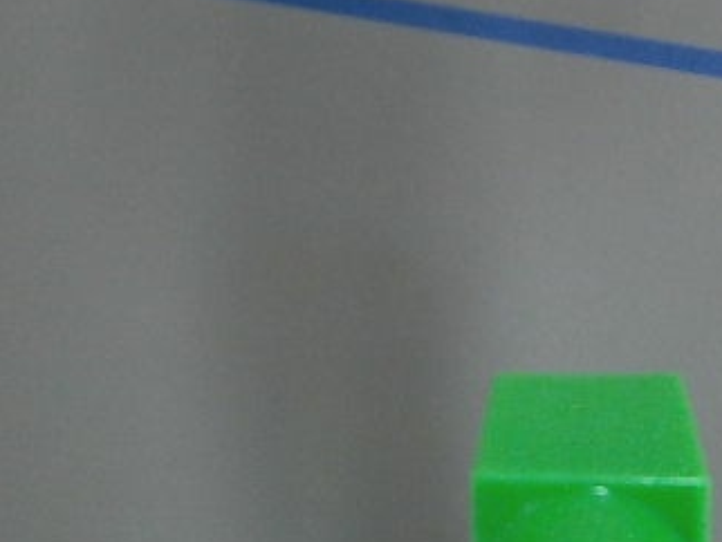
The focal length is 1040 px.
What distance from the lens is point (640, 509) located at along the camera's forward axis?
0.173 m

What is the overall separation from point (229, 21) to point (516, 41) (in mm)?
109

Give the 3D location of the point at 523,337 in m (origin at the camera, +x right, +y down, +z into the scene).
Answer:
(0.062, 0.026, 0.397)

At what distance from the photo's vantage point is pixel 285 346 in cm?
41.2

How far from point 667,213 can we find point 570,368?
2.76 inches

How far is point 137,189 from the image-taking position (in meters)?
0.413

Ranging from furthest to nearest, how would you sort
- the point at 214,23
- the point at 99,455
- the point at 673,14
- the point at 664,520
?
the point at 99,455 → the point at 214,23 → the point at 673,14 → the point at 664,520

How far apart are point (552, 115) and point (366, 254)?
8.9 cm

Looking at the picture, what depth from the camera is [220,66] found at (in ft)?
1.315

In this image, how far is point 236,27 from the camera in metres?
0.398

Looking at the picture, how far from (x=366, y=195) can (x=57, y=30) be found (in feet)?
0.440

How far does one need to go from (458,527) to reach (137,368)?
0.139m

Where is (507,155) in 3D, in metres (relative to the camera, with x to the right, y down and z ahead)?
(0.055, -0.044, 0.389)

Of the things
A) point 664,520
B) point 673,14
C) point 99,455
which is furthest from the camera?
point 99,455

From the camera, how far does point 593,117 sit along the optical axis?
1.252ft

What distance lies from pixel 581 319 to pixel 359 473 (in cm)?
10.5

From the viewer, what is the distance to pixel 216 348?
416mm

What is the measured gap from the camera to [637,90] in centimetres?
37.8

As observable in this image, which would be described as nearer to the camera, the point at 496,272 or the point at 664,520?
the point at 664,520

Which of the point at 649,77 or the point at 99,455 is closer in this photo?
the point at 649,77

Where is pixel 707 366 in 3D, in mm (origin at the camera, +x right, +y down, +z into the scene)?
(132, 37, 388)

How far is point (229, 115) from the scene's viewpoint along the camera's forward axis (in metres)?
0.403
